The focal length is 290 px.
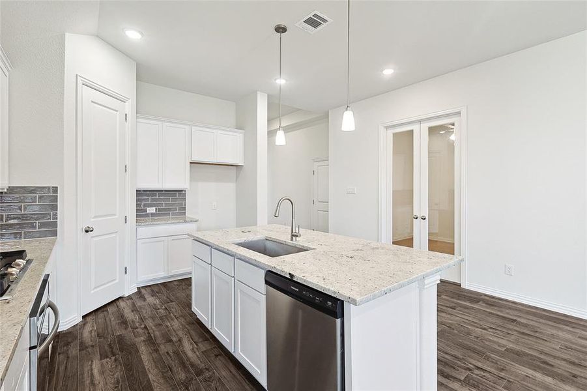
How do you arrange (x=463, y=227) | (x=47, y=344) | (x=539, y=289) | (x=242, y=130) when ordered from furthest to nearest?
(x=242, y=130) > (x=463, y=227) > (x=539, y=289) > (x=47, y=344)

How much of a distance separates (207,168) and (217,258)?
284 centimetres

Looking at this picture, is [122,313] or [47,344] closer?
[47,344]

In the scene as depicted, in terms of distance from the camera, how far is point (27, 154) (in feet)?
8.19

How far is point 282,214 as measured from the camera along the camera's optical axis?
7.48 metres

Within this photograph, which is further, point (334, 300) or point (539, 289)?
point (539, 289)

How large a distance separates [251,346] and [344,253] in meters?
0.88

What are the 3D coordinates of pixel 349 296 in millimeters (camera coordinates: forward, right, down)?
(1219, 239, 429)

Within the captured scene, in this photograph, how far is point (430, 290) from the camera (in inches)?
64.5

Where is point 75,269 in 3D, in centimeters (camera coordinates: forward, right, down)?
(274, -208, 71)

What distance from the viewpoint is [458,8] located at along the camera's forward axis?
250 cm

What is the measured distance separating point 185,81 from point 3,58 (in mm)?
2273

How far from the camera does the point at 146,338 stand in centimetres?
251

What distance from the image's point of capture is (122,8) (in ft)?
8.21

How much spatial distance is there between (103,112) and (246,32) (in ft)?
5.71

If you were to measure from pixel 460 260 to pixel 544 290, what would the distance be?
219 centimetres

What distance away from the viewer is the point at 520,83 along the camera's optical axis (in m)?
3.25

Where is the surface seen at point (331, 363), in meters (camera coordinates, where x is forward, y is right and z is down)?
(1.34, 0.18, 0.79)

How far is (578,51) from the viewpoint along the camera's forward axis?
2887mm

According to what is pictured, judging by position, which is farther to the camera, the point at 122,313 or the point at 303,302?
the point at 122,313

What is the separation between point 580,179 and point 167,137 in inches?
193

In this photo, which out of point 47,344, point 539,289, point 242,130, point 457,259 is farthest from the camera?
point 242,130

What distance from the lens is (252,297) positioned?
190cm
